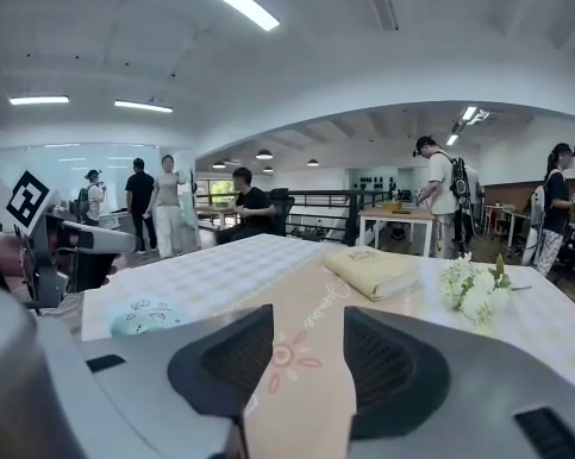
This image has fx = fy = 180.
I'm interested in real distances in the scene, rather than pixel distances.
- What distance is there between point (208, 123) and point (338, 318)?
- About 561.3 cm
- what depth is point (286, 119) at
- About 294.3 cm
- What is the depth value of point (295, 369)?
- About 20.7 cm
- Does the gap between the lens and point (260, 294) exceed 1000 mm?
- No
